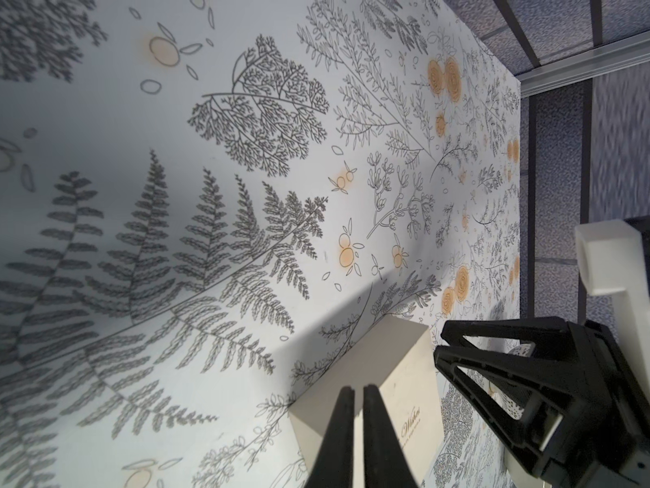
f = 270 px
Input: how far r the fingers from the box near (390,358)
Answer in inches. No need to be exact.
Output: 3 in
